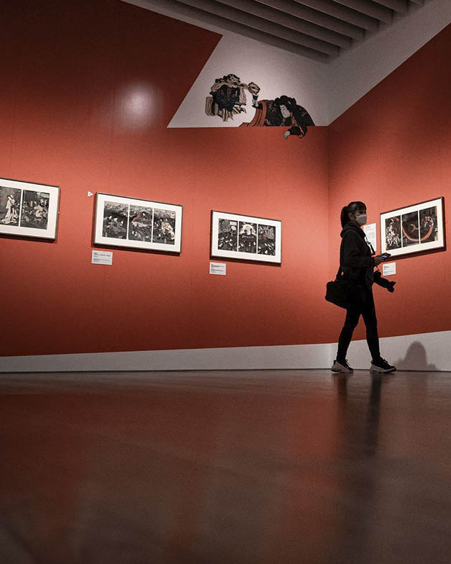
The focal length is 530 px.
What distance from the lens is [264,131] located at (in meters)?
8.01

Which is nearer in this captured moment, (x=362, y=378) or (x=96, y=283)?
(x=362, y=378)

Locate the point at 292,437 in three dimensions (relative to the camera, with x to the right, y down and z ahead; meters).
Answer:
(0.12, 0.28, 0.97)

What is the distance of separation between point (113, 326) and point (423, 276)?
13.0 feet

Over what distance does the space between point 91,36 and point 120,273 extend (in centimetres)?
311

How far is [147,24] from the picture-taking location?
7298mm

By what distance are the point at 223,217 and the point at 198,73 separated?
2.10 m

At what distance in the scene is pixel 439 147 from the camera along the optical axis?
679 cm

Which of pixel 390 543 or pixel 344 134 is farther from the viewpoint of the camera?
pixel 344 134

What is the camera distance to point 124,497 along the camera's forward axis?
51 cm

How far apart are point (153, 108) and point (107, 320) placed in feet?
9.59

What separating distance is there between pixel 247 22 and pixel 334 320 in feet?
15.2

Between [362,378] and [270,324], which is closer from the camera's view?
[362,378]

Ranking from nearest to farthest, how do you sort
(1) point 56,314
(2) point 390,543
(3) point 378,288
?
1. (2) point 390,543
2. (1) point 56,314
3. (3) point 378,288

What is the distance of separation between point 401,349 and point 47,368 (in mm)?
4384

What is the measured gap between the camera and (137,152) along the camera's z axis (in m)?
6.97

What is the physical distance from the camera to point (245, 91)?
26.1ft

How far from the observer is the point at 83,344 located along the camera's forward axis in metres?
6.28

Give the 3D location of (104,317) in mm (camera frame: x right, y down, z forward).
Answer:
(-1446, 425, 6442)

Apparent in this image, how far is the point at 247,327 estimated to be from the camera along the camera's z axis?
292 inches

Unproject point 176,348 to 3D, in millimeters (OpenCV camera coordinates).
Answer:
(-622, 849, 6843)

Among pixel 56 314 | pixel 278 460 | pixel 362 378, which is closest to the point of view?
pixel 278 460

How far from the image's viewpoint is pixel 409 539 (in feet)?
1.20
